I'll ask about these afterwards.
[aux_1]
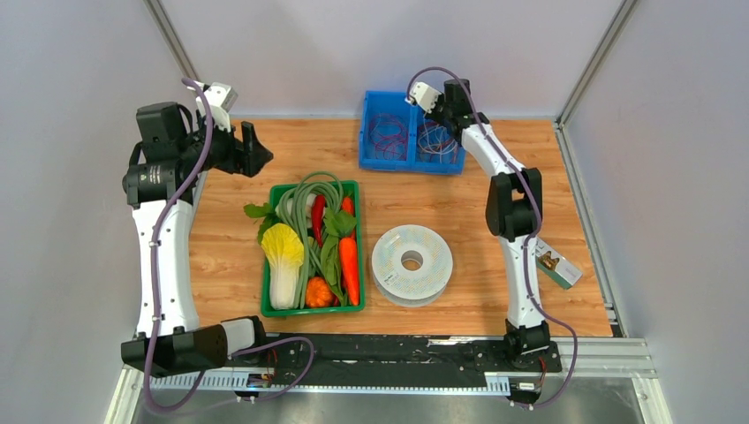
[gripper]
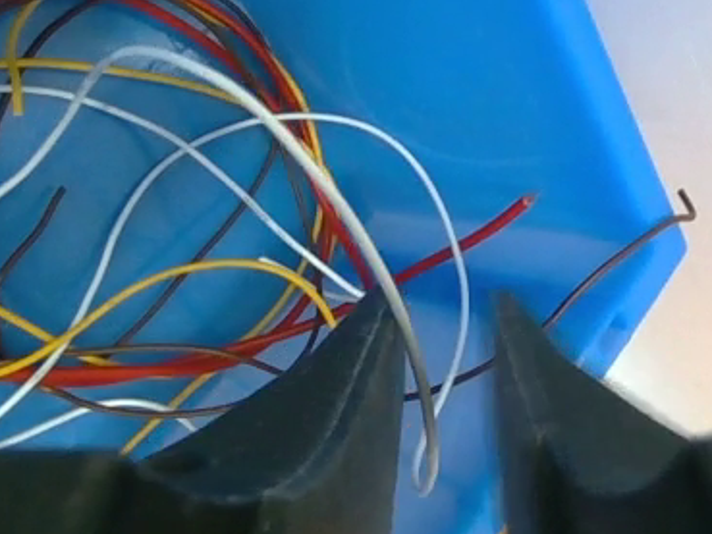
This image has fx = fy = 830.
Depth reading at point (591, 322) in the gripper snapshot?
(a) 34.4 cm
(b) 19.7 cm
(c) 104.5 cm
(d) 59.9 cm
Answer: b
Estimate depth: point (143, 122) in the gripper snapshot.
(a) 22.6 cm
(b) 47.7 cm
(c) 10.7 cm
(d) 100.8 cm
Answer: a
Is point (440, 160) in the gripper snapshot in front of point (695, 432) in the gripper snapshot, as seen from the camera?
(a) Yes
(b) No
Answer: a
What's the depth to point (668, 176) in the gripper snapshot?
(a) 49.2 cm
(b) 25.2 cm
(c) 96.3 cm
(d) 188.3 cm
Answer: b
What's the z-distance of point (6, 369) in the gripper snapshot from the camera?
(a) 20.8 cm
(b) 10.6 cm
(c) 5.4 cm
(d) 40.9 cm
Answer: a
